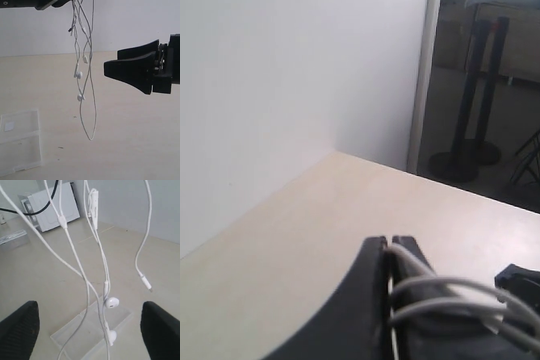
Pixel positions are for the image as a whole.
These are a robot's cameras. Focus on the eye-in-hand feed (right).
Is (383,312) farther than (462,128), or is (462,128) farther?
(462,128)

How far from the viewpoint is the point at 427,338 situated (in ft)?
0.22

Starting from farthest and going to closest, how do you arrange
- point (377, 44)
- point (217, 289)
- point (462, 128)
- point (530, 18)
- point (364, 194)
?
point (530, 18), point (462, 128), point (377, 44), point (364, 194), point (217, 289)

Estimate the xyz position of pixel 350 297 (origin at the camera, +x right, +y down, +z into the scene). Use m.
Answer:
(-0.002, 0.024, 0.084)

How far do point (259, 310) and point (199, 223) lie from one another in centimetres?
18.8

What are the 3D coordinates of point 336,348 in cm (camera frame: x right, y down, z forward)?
(-0.4, 2.7, 6.6)

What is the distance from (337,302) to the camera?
82 millimetres

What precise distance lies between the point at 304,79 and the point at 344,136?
25.9 centimetres

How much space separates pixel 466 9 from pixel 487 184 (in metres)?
1.88

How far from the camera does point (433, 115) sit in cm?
320.7

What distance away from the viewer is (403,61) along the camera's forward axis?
1.23 metres

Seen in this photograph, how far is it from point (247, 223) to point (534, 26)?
3370 millimetres

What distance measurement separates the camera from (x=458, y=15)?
3443mm

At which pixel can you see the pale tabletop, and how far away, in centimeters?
[290,251], 68.8 centimeters

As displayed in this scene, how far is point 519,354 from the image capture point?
62 mm

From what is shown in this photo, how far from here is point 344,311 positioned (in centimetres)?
7.8

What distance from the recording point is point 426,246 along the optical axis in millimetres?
711

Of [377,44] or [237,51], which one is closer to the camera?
[237,51]
